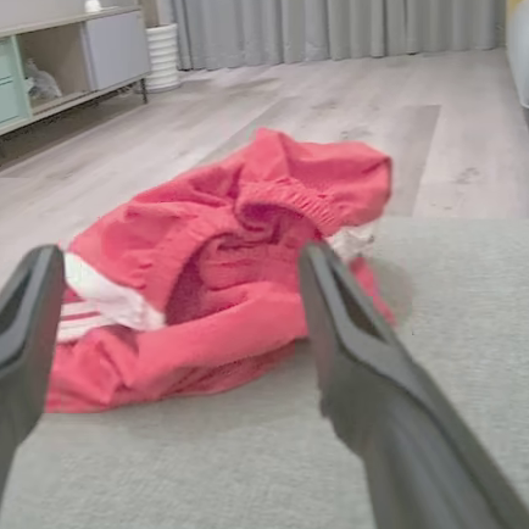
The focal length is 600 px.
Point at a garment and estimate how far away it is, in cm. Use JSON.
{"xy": [174, 272], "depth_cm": 32.3}
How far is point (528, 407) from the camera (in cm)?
25.9
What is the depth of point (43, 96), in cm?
264.6
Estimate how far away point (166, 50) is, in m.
3.360
